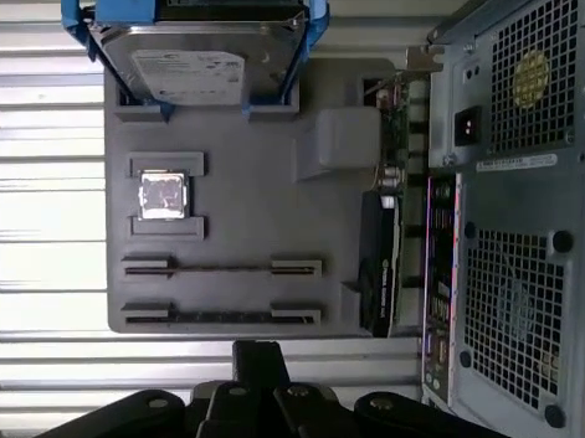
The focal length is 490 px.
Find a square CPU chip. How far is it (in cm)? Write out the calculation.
Location: (163, 190)
Edge pixels: (138, 194), (186, 194)
Span in pixels = 186 - 138 = 48 px
Physical span ≈ 3.5 cm
Distance from the camera = focal length × physical span / span in pixels = 490 × 3.5 / 48 = 35.7 cm
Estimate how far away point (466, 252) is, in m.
0.31
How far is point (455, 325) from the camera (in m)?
0.32
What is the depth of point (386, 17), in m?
0.36
